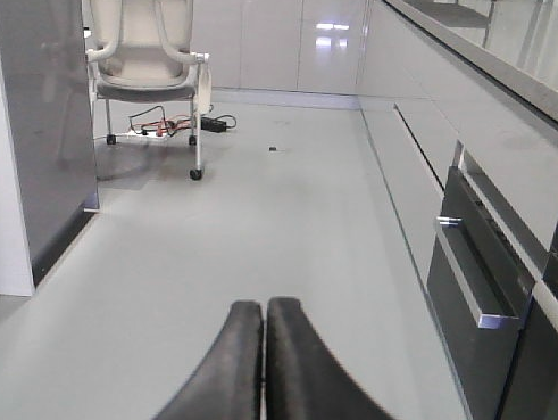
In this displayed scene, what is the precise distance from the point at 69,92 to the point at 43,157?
0.294m

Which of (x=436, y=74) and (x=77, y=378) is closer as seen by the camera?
(x=77, y=378)

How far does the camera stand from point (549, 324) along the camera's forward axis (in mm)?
894

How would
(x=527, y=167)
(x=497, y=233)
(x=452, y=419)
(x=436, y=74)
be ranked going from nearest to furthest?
1. (x=527, y=167)
2. (x=497, y=233)
3. (x=452, y=419)
4. (x=436, y=74)

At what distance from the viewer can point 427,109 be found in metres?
1.811

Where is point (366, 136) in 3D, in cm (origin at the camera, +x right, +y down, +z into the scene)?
(53.1, -45.0, 343.3)

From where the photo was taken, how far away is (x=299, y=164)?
2921 mm

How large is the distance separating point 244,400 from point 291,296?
1.723 metres

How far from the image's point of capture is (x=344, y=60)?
12.856 feet

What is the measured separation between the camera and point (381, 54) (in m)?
2.879

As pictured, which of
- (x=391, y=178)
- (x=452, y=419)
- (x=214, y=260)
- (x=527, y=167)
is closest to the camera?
(x=527, y=167)

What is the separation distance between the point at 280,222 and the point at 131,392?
3.451 ft

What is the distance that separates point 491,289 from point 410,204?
0.959 m

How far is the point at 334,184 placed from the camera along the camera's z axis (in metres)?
2.692

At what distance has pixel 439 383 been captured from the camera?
147.5cm

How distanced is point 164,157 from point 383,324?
5.349 ft

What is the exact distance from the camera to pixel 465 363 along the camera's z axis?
4.410 feet

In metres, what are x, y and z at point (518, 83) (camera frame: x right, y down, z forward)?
(0.429, -0.226, 1.025)

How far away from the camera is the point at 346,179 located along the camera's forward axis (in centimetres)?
276.3

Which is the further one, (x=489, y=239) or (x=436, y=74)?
(x=436, y=74)

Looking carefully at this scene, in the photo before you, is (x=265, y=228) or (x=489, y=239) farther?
(x=265, y=228)

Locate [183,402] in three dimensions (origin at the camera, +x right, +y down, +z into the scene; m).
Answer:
(-0.014, 0.028, 0.083)

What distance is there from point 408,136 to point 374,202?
1.500 ft
